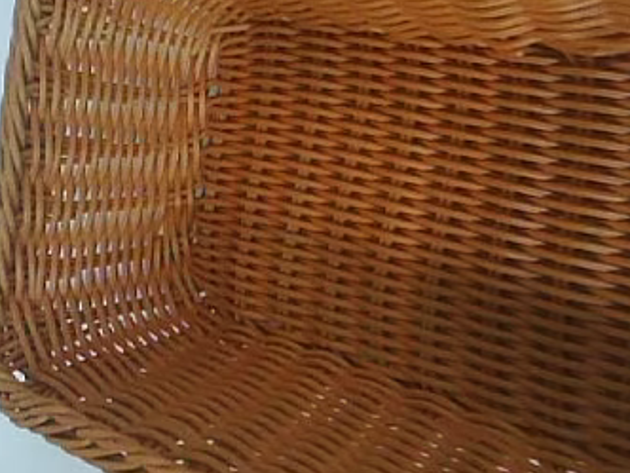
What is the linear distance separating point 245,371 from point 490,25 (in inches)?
5.85

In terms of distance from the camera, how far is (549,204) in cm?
31.3

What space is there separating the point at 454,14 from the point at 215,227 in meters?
0.14

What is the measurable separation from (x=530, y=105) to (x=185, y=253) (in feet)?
0.51

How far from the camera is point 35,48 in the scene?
33.9 centimetres

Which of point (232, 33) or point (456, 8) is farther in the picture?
point (232, 33)

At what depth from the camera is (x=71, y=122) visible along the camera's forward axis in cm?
35.2

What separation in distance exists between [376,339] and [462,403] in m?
0.04

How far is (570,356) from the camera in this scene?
31.0 centimetres

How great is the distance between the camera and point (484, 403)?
1.069ft

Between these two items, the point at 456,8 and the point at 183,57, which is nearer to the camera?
the point at 456,8

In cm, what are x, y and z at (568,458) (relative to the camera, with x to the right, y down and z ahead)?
(7.7, 6.7, 30.8)

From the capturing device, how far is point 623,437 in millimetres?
300

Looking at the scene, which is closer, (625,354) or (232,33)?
(625,354)

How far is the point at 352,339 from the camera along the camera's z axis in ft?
1.17

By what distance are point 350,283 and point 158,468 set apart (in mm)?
98

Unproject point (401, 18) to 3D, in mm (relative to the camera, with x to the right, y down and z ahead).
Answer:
(29, -74, 324)

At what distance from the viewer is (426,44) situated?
33.8 centimetres

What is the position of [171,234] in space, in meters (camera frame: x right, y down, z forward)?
(-0.057, -0.001, 0.390)

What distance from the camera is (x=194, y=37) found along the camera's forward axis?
0.39 m

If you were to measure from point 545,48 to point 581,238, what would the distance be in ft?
0.20
